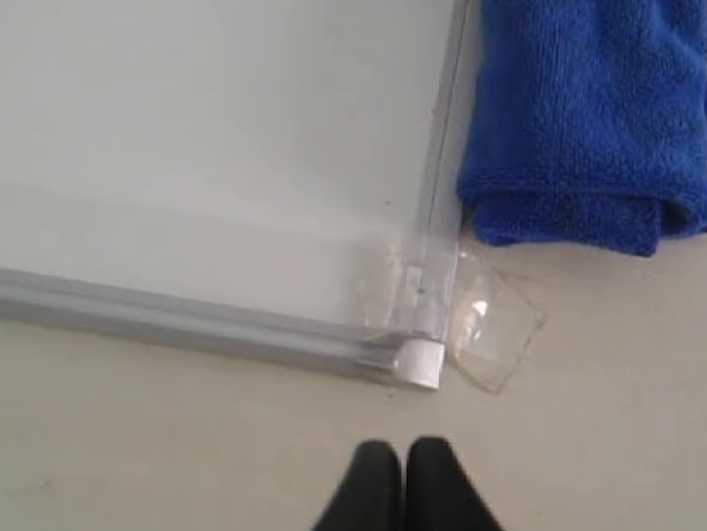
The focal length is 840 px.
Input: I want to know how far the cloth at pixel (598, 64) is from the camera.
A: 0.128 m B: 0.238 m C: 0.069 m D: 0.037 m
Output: B
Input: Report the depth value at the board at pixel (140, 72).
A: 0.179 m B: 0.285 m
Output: B
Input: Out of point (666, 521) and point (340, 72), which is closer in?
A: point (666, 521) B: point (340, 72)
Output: A
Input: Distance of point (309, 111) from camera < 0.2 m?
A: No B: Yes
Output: A
